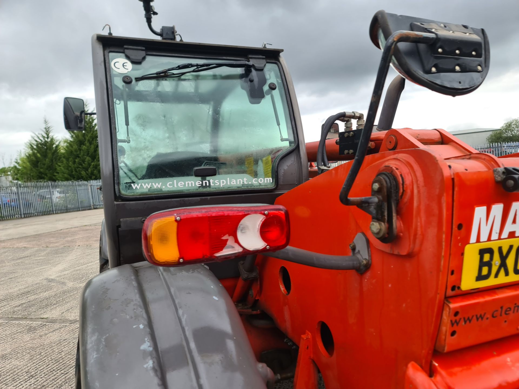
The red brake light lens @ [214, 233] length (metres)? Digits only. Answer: 0.338
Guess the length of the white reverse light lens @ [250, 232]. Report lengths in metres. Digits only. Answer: 0.085
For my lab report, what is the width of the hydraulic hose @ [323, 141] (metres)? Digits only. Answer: 0.027
